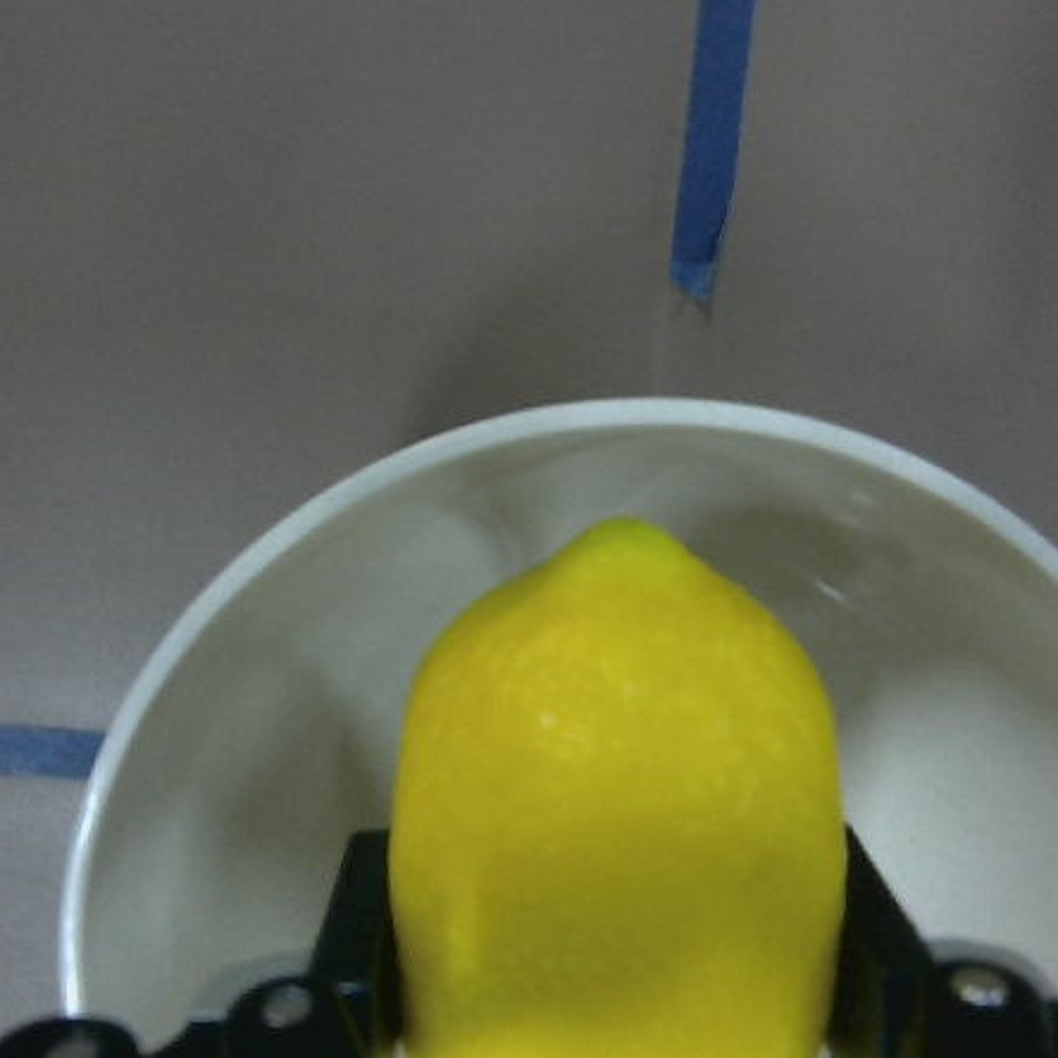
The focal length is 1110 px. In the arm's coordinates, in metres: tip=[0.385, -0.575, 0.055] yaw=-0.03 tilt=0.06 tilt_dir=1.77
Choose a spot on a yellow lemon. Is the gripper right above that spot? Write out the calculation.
Yellow lemon: pixel (623, 820)
Where the gripper would land: (597, 887)
Offset right in the picture ≈ 0.001 m
Offset up in the picture ≈ 0.023 m
Picture right, in the arm's axes = (cos(yaw), sin(yaw)) = (cos(-0.03), sin(-0.03)) = (1.000, -0.030)
Picture up, in the arm's axes = (-sin(yaw), cos(yaw)) = (0.030, 1.000)
Move = offset right × picture right + offset up × picture up = 0.001 × (1.000, -0.030) + 0.023 × (0.030, 1.000) = (0.002, 0.023) m
New position = tip + move = (0.385, -0.575) + (0.002, 0.023) = (0.387, -0.552) m
Length of the move = √(0.002² + 0.023²) = 0.023 m
Lined up (within 0.02 m)? 0.023 ≥ 0.02, so no
